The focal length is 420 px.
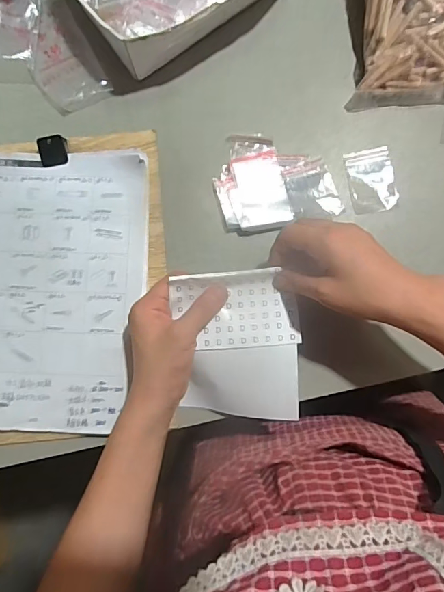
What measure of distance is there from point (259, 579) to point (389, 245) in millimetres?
345

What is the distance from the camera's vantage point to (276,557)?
0.248 m

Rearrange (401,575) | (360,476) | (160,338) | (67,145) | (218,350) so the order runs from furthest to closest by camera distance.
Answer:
1. (67,145)
2. (218,350)
3. (160,338)
4. (360,476)
5. (401,575)

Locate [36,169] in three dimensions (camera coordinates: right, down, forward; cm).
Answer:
(-20.6, -14.2, 46.0)

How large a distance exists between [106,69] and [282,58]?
0.674 feet

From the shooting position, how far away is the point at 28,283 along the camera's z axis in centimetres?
44.5

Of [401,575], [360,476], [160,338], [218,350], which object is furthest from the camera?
[218,350]

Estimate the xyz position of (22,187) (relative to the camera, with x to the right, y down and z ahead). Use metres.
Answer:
(-0.219, -0.120, 0.456)

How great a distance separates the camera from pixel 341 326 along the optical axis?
47.1cm

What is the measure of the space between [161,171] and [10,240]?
0.585ft

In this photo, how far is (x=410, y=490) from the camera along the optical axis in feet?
1.054

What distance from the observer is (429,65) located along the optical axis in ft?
1.419

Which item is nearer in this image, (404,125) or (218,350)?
(218,350)

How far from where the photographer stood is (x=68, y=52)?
46.9 centimetres

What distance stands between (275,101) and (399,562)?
1.432 ft

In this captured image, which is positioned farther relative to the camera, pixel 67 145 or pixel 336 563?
pixel 67 145

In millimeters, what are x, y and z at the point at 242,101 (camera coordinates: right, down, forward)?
(23, -225, 469)

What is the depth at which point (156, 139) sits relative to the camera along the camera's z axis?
46.5 cm

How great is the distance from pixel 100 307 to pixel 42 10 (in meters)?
0.350

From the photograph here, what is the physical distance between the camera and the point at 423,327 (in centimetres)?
32.5

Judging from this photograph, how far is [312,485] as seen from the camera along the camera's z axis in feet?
1.086

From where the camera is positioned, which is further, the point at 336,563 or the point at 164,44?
the point at 164,44
